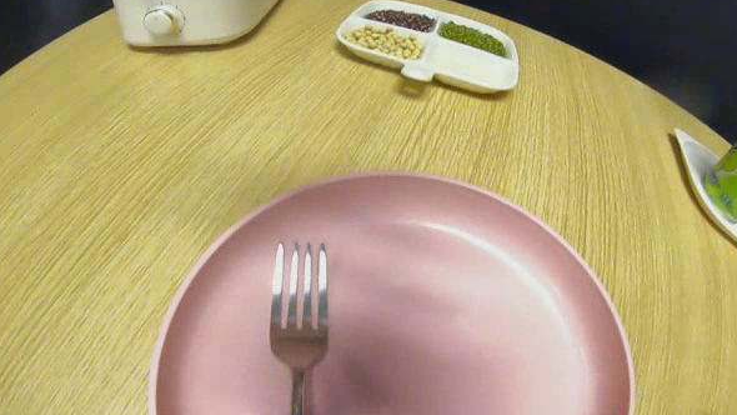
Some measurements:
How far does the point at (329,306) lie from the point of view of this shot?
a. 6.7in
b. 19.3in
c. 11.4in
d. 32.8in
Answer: a
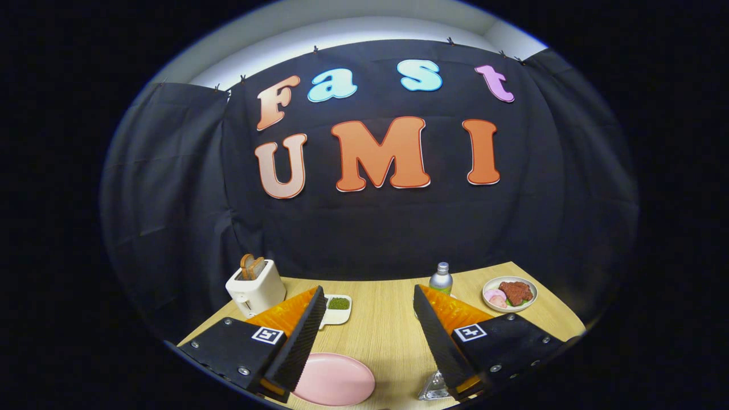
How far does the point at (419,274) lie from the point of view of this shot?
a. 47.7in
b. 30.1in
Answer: b
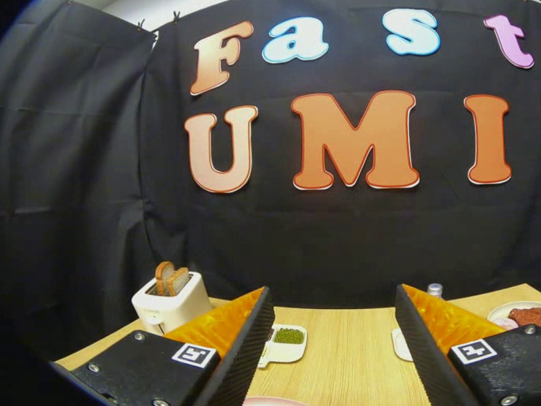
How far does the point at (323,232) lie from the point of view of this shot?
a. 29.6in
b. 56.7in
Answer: a
